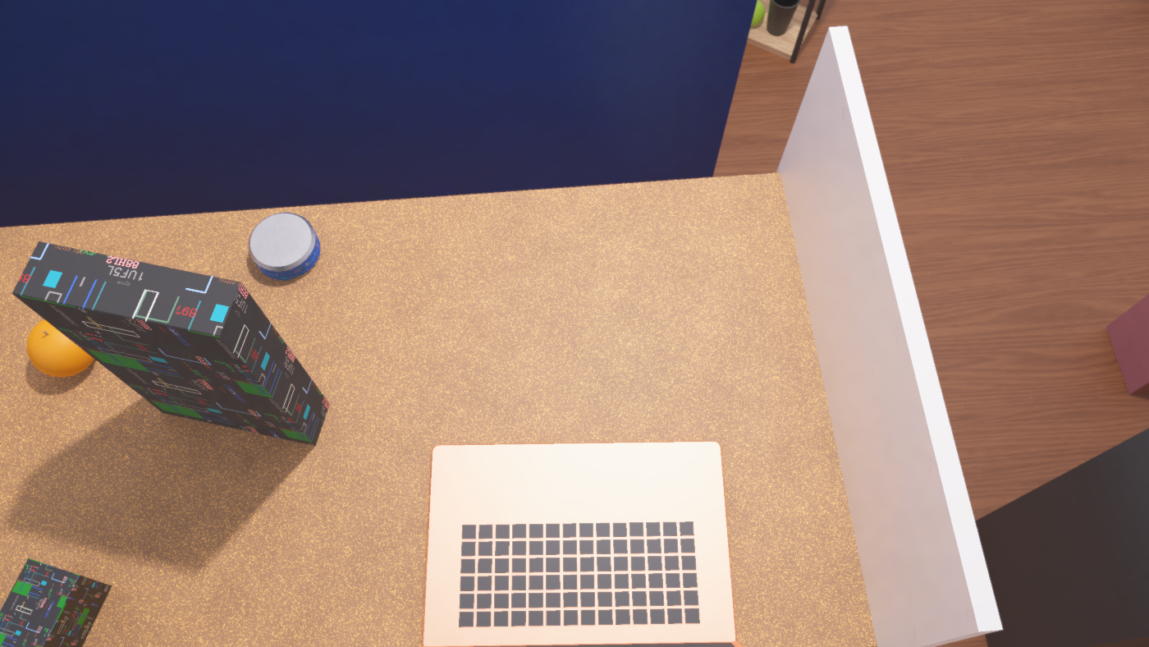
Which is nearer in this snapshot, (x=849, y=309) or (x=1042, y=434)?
(x=849, y=309)

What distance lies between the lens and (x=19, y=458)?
110.3 centimetres

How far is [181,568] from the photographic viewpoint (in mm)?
1052

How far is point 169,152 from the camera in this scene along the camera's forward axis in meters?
1.617

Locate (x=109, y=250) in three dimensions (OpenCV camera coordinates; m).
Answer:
(-0.606, -0.095, 1.216)

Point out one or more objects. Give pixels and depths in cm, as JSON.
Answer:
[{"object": "laptop", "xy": [579, 546], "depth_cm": 105.2}, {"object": "can", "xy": [284, 246], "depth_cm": 118.0}]

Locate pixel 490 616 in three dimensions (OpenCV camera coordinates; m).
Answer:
(-0.092, 0.320, 1.020)

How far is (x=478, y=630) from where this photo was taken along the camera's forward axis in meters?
1.015

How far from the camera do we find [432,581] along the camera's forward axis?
1036 mm

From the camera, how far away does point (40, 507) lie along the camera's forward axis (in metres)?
1.080

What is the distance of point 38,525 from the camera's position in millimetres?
1071

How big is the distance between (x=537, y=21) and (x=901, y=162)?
3.862 feet

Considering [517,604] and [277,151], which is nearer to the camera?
[517,604]

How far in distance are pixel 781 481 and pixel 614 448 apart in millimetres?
200

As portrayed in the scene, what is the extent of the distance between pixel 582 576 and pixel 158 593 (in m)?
0.473

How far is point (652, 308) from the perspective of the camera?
1185 millimetres

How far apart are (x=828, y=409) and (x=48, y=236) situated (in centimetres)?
102.6
